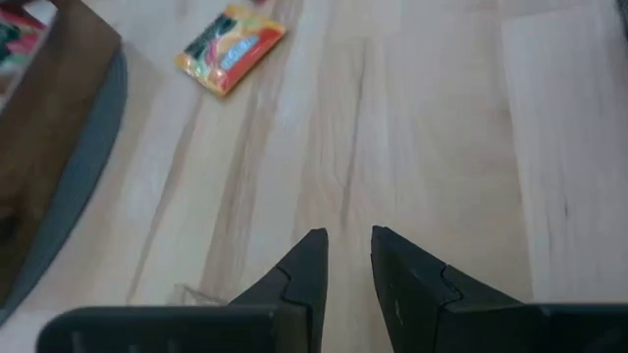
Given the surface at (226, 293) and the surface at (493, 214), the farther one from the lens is the surface at (226, 293).
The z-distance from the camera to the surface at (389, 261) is 8.5 cm.
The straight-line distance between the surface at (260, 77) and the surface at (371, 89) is 7.5 cm.
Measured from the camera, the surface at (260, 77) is 20.0 cm away.
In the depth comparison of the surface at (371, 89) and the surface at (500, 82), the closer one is the surface at (500, 82).
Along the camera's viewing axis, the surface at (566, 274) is 10.4 cm out.
